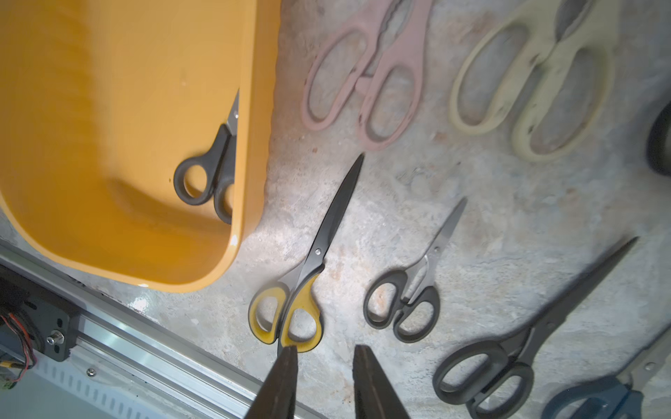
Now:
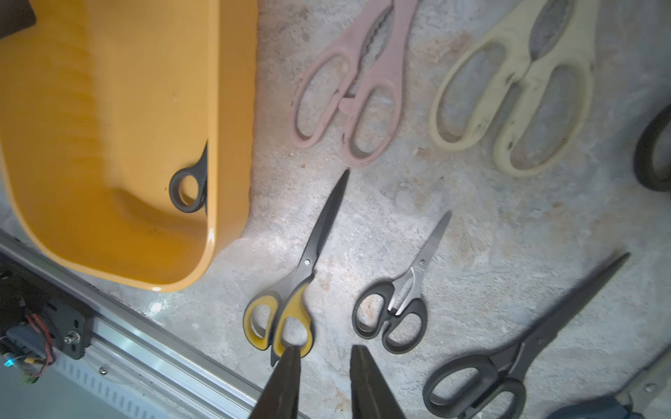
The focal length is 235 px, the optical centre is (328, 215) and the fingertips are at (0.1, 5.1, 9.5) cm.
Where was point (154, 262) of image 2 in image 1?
[159, 259]
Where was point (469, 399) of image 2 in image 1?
[478, 385]
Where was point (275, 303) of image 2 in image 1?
[283, 295]
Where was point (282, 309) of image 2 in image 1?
[290, 301]
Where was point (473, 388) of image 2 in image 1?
[483, 374]
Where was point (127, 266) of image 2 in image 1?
[130, 264]
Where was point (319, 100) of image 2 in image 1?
[333, 80]
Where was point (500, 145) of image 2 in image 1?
[520, 129]
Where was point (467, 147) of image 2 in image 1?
[488, 130]
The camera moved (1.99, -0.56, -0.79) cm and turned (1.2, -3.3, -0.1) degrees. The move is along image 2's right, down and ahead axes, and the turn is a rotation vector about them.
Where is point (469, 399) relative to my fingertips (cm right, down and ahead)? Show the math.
Match in image 1: (478, 385)
Lens distortion: small
Without the rotation = (478, 385) rotated by (-1.2, 3.3, 0.1) degrees = (500, 400)
Disparity in x = 500 - 469 = 31 px
Pixels from centre = 500 - 328 = 172 px
Depth = (focal length × move right - pixels from centre × move ahead) / disparity = (235 × 1.99 - 172 × (-0.79)) / 31 = (467.65 - (-135.88)) / 31 = 603.53 / 31 = 19.5 cm
Right of the camera ≈ 11.7 cm
Down from the camera ≈ 14.2 cm
From the fingertips = (right, down, depth) - fingertips = (11.7, 14.2, 19.5) - (0.1, 5.1, 9.5) = (11.6, 9.1, 10.0) cm
Between the fingers? no
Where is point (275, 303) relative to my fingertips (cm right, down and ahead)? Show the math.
Match in image 1: (283, 295)
Lens distortion: small
Without the rotation = (283, 295) rotated by (-1.2, 3.3, 0.1) degrees = (296, 300)
Disparity in x = 296 - 275 = 21 px
Pixels from centre = 296 - 328 = -32 px
Depth = (focal length × move right - pixels from centre × move ahead) / disparity = (235 × 1.99 - (-32) × (-0.79)) / 21 = (467.65 - 25.28) / 21 = 442.37 / 21 = 21.1 cm
Right of the camera ≈ -4.8 cm
Down from the camera ≈ 7.3 cm
From the fingertips = (right, down, depth) - fingertips = (-4.8, 7.3, 21.1) - (0.1, 5.1, 9.5) = (-4.9, 2.2, 11.6) cm
Between the fingers? no
